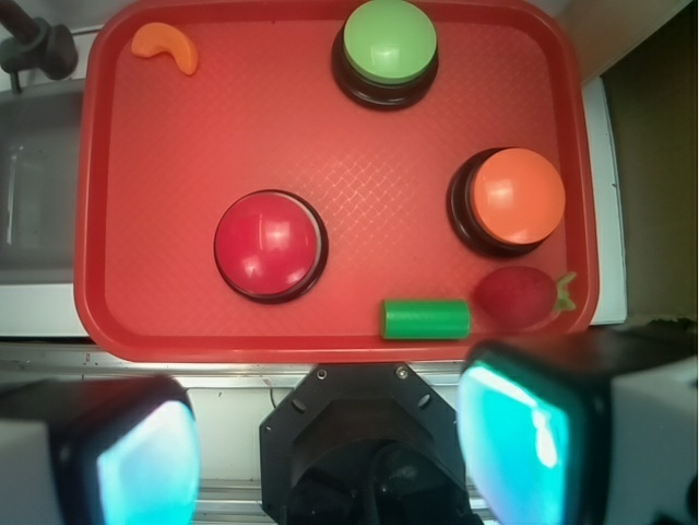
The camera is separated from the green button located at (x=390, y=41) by ten inches.
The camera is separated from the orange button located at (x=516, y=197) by ten inches.
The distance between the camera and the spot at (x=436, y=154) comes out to eleven inches.
